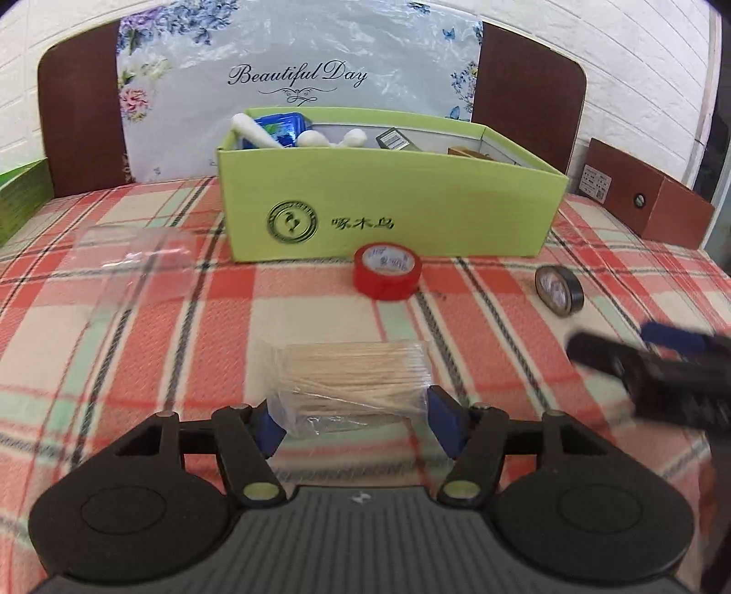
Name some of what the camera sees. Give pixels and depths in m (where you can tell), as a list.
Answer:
- clear plastic sheet (133,256)
- red tape roll (387,271): 0.217 m
- blue pack (279,128): 0.257 m
- black tape roll (558,291): 0.227 m
- light green box (393,220): 0.238 m

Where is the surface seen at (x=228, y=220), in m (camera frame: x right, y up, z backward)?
(-0.090, 0.060, -0.213)

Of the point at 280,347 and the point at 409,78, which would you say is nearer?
the point at 280,347

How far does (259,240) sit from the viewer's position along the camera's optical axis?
228 mm

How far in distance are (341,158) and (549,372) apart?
187mm

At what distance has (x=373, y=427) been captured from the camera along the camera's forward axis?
0.479ft

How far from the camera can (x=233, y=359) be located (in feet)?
0.58

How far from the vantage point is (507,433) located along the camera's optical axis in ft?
0.28

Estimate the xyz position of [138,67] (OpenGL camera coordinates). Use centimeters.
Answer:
(-28.0, 30.3, -27.4)

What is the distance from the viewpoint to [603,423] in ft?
0.52

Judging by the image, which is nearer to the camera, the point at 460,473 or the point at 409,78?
the point at 460,473

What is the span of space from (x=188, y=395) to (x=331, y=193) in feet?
0.50

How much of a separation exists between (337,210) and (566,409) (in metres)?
0.19

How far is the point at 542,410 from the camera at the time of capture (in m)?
0.16

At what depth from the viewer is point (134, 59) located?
265mm

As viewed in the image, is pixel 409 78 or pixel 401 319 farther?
pixel 409 78

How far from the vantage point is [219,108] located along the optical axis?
34.5 centimetres

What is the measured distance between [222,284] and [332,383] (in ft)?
0.40
